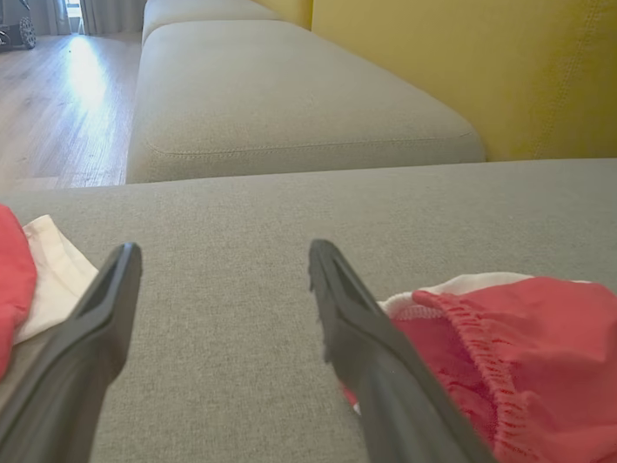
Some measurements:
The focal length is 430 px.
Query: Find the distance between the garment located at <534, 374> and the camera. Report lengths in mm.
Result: approx. 202 millimeters
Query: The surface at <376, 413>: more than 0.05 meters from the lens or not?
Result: yes
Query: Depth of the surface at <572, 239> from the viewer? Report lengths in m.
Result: approx. 0.376 meters
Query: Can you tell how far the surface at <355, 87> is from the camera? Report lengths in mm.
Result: approx. 798 millimeters
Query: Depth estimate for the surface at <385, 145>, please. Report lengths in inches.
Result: approx. 26.6 inches
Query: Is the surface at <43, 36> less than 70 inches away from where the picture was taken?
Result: no
